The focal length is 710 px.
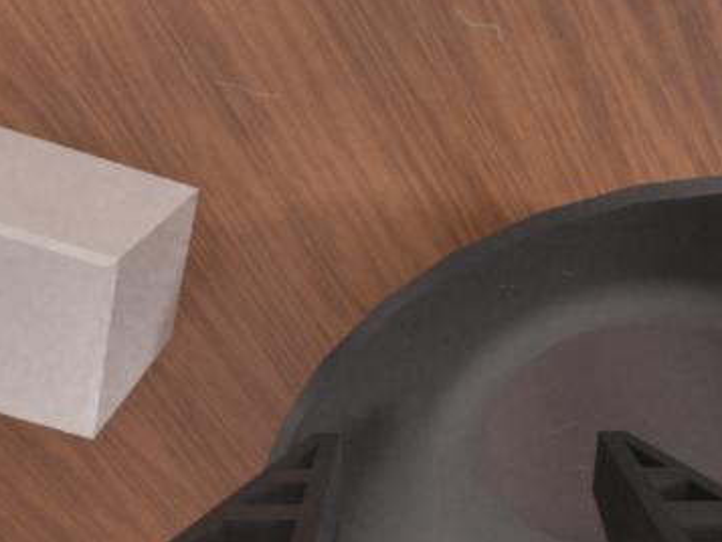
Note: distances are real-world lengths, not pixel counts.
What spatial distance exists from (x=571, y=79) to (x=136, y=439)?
15.5 cm

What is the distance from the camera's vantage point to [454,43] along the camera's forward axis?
0.157m

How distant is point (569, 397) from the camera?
7.21 inches

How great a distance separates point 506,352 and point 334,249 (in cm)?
5.1

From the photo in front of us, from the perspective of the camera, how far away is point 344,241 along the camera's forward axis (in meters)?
0.178

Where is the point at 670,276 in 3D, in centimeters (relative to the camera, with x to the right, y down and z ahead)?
(7.2, 0.1, 16.2)

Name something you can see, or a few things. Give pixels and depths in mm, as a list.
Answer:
- block (29,276): 135 mm
- bowl (579,348): 177 mm

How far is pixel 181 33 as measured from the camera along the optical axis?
6.42 inches

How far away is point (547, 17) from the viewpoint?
5.99 inches

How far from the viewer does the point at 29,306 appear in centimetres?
13.8

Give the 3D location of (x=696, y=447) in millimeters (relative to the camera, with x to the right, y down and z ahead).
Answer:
(91, 48, 185)

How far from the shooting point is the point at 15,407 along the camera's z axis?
0.148 metres

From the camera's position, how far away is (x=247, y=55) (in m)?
0.163
